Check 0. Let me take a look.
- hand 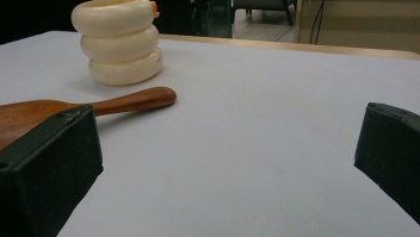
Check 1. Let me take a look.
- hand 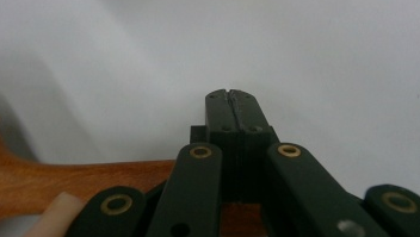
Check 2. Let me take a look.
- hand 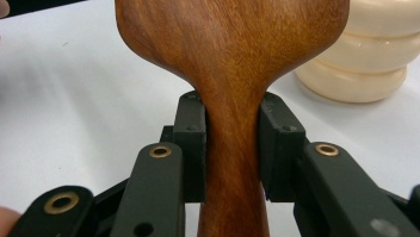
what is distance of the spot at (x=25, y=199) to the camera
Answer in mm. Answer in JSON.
{"value_mm": 177}
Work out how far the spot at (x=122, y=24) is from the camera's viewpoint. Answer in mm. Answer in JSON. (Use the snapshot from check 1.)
{"value_mm": 127}
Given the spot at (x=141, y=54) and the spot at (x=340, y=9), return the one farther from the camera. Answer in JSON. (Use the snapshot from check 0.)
{"value": "spot at (x=340, y=9)"}
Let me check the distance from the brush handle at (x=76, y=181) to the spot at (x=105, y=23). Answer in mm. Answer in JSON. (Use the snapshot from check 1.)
{"value_mm": 79}
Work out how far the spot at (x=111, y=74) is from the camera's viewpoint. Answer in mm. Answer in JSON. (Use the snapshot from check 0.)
{"value_mm": 331}
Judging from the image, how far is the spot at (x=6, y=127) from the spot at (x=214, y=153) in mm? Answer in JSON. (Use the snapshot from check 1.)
{"value_mm": 106}
